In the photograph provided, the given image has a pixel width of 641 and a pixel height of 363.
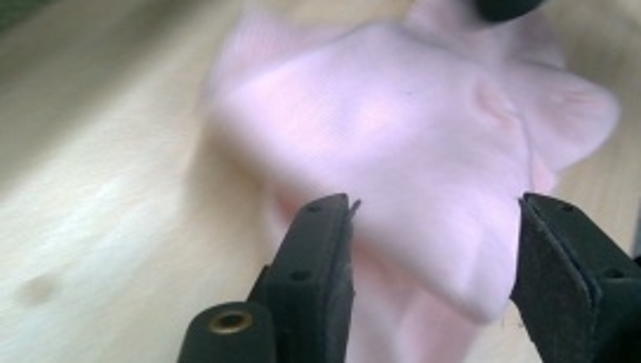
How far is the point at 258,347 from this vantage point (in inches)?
2.44

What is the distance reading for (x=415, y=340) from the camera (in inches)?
5.35

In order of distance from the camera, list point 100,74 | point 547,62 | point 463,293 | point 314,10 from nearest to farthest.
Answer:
point 463,293
point 100,74
point 314,10
point 547,62

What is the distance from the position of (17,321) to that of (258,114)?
6.9cm

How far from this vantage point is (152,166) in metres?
0.136

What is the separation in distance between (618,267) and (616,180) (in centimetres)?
15.8

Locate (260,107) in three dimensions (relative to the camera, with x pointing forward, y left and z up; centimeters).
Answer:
(13.6, 1.5, 1.9)

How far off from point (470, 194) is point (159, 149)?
3.16 inches

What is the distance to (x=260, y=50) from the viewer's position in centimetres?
15.6

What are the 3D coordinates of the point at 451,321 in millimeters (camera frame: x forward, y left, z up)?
(141, -37, -40)

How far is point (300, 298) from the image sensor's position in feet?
0.226

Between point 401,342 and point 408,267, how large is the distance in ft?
0.077

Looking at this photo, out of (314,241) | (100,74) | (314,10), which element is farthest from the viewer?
(314,10)

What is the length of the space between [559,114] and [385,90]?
0.289ft

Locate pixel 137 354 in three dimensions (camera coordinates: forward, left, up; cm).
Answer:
(11.7, 4.0, -3.8)

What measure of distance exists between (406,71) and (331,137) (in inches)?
1.50

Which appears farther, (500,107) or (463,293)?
(500,107)

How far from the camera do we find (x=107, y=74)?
0.464ft

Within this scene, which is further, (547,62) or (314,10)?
(547,62)

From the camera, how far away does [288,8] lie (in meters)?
0.172

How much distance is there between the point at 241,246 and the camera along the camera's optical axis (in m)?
0.135

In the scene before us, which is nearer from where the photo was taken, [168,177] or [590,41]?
[168,177]

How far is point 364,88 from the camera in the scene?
147mm
